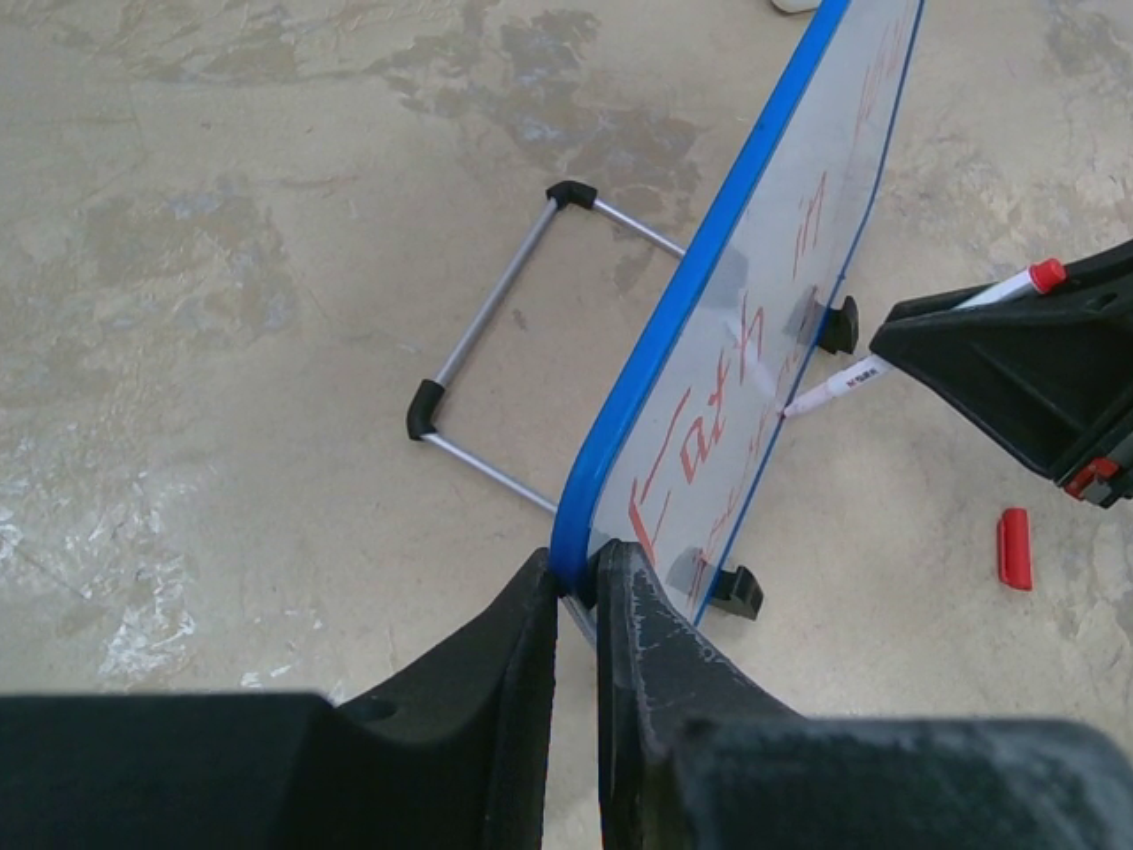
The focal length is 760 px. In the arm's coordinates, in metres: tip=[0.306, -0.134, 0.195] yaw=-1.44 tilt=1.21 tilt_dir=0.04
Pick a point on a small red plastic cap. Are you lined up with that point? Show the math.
Small red plastic cap: pixel (1013, 532)
Going straight down, the gripper lands at: (500, 638)
Offset right in the picture ≈ 0.259 m
Offset up in the picture ≈ 0.060 m
Picture right, in the arm's axes = (cos(yaw), sin(yaw)) = (cos(-1.44), sin(-1.44)) = (0.130, -0.991)
Picture up, in the arm's axes = (-sin(yaw), cos(yaw)) = (0.991, 0.130)
Move = offset right × picture right + offset up × picture up = 0.259 × (0.130, -0.991) + 0.060 × (0.991, 0.130) = (0.093, -0.249) m
New position = tip + move = (0.306, -0.134) + (0.093, -0.249) = (0.399, -0.383) m
Length of the move = √(0.093² + (-0.249)²) = 0.266 m
Lined up (within 0.02 m)? 0.266 ≥ 0.02, so no
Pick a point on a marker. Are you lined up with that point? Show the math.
Marker: pixel (1040, 278)
Going straight down, the gripper lands at: (500, 638)
Offset right in the picture ≈ 0.155 m
Offset up in the picture ≈ 0.106 m
Picture right, in the arm's axes = (cos(yaw), sin(yaw)) = (cos(-1.44), sin(-1.44)) = (0.130, -0.991)
Picture up, in the arm's axes = (-sin(yaw), cos(yaw)) = (0.991, 0.130)
Move = offset right × picture right + offset up × picture up = 0.155 × (0.130, -0.991) + 0.106 × (0.991, 0.130) = (0.125, -0.140) m
New position = tip + move = (0.306, -0.134) + (0.125, -0.140) = (0.431, -0.274) m
Length of the move = √(0.125² + (-0.140)²) = 0.188 m
Lined up (within 0.02 m)? 0.188 ≥ 0.02, so no
